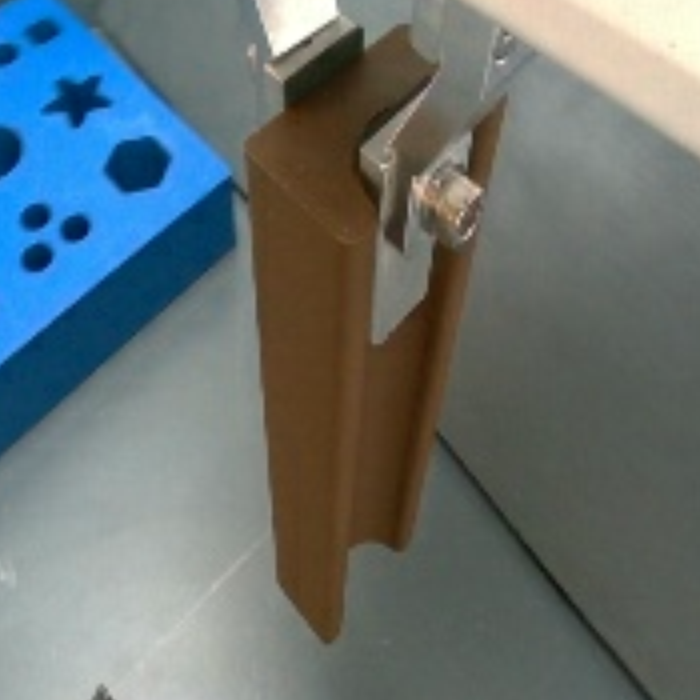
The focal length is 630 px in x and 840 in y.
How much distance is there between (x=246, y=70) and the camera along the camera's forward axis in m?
0.462

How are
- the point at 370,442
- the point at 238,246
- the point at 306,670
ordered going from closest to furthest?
the point at 370,442, the point at 306,670, the point at 238,246

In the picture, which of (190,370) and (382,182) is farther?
(190,370)

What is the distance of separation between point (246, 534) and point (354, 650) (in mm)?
76

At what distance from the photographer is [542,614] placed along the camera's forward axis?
0.338 metres

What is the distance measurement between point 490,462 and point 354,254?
264 millimetres

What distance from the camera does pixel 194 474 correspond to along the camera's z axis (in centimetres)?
35.9

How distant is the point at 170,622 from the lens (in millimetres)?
319

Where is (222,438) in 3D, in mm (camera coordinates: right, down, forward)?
(-77, 40, 372)

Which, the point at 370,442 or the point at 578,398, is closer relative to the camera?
the point at 370,442

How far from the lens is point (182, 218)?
38.7 cm

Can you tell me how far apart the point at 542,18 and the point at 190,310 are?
0.364 metres

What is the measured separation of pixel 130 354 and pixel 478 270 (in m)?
0.220

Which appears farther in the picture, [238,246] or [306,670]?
[238,246]

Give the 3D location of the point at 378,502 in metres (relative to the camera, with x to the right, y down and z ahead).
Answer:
(0.010, 0.040, 0.216)

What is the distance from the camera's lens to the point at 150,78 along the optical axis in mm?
514

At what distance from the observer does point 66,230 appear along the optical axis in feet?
1.238

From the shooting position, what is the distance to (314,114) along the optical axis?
0.130 metres

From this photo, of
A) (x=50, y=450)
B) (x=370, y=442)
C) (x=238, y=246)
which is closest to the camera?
(x=370, y=442)

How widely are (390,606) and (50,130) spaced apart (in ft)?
1.042

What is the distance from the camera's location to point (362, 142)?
0.124m

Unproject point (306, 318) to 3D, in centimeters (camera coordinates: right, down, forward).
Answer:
(-1.0, -0.5, 13.5)

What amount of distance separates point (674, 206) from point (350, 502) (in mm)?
231
